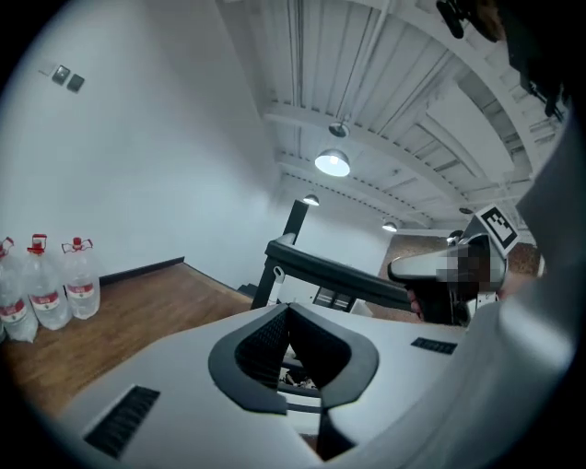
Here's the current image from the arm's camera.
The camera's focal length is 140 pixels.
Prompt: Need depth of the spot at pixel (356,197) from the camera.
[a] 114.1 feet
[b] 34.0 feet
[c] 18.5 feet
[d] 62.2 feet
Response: c

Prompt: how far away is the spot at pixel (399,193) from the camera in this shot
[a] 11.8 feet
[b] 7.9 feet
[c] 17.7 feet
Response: a

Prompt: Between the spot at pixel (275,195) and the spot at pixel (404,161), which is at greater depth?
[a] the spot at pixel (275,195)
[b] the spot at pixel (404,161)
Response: a

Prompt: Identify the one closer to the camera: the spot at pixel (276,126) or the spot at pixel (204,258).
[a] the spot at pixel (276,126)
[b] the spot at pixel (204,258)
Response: b

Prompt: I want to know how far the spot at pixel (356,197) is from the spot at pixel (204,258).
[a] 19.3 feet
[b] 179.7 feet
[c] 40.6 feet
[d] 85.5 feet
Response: a

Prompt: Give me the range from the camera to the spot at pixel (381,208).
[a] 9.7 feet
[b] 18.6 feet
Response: b

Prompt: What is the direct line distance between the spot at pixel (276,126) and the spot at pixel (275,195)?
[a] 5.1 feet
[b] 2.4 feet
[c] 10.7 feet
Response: c

